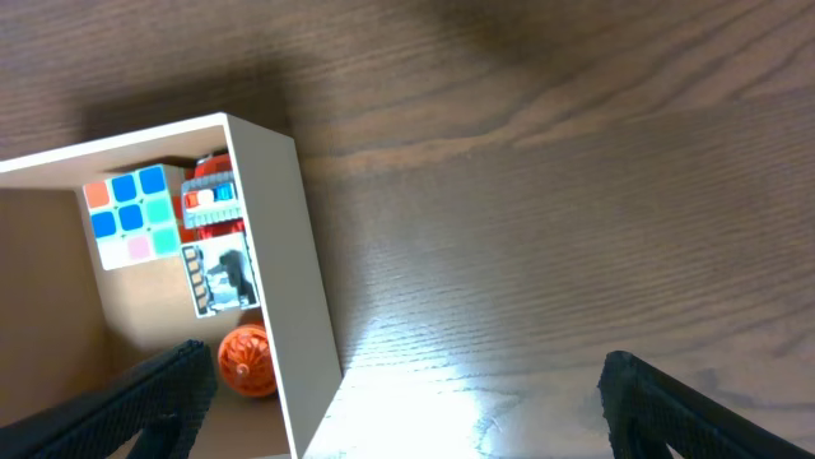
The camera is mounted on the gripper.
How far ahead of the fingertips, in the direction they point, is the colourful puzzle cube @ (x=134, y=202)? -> ~6.6 in
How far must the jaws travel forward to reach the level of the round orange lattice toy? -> ~5.8 in
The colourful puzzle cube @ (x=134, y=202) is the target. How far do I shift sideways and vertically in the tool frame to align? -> Left by 6.7 in / down by 0.8 in
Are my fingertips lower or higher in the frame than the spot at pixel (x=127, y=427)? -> Higher
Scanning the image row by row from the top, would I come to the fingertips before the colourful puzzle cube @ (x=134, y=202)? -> No
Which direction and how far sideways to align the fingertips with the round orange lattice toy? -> Left by 4.3 in
